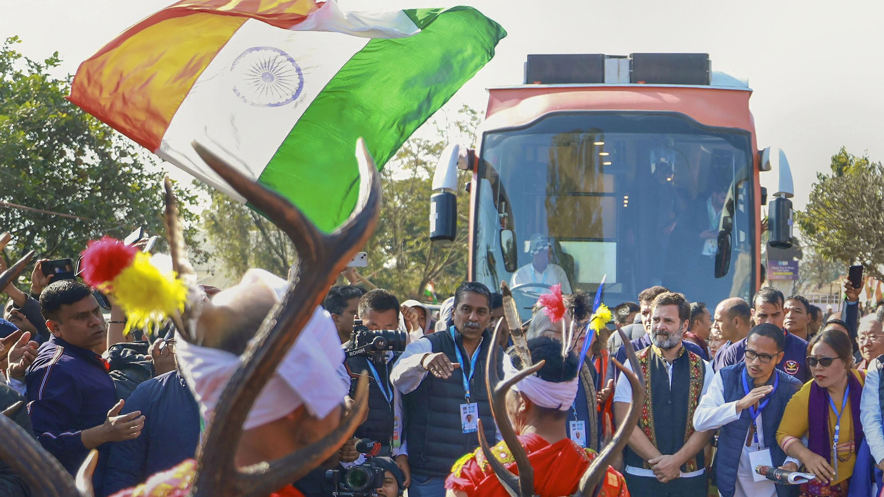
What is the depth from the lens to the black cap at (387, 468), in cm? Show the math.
Edges: (379, 456), (399, 496)
Real size parallel to the image plane ≈ 19.0 cm
Size in pixels = √((399 − 379)² + (496 − 456)²) = 45 px
Focal length ≈ 860 px
Distance = focal length × real size ÷ size in pixels = 860 × 19.0 ÷ 45 = 363.1 cm
